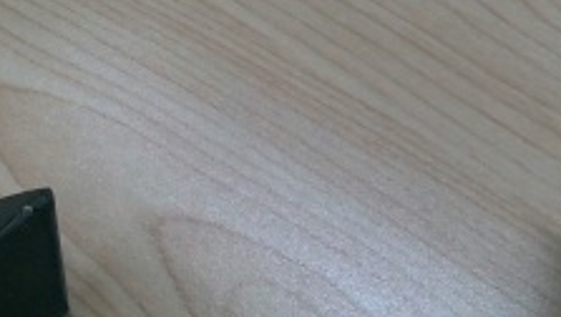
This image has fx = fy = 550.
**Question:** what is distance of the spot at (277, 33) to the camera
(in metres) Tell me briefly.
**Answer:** Maybe 0.125 m.

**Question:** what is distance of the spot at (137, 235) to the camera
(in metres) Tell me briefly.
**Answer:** Maybe 0.102 m.

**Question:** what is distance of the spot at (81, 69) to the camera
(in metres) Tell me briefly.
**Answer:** Maybe 0.121 m.

